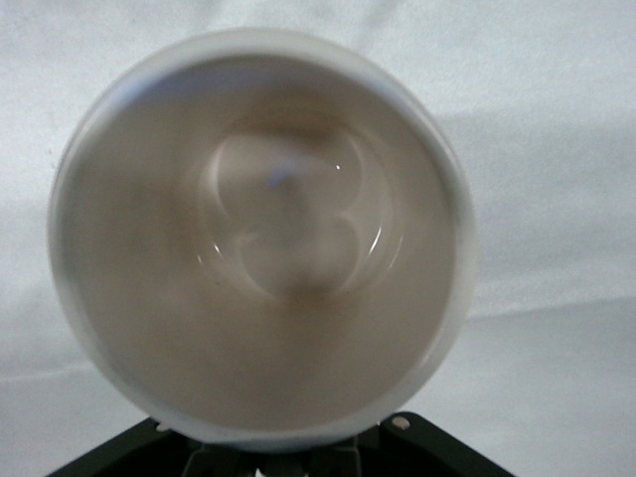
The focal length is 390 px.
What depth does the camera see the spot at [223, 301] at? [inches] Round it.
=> approximately 8 inches
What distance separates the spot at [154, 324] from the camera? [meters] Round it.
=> approximately 0.16 meters
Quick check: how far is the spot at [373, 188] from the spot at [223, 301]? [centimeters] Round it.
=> approximately 10 centimeters
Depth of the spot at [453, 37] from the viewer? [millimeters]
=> approximately 207 millimeters
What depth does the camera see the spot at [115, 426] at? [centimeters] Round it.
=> approximately 27 centimeters
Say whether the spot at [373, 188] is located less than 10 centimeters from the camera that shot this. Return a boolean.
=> false
